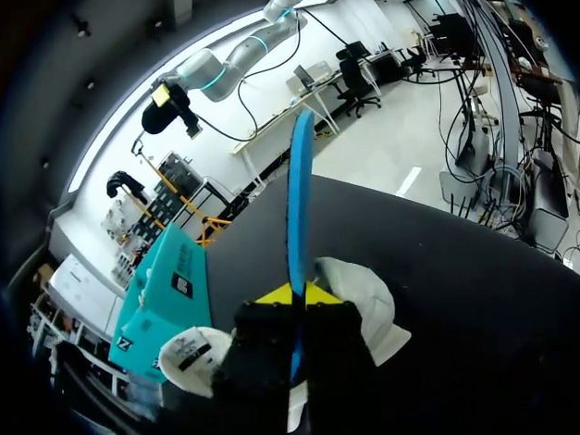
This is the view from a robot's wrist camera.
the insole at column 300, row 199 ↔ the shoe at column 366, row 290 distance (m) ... 0.08
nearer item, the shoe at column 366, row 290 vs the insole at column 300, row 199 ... insole
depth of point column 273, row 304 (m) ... 0.09
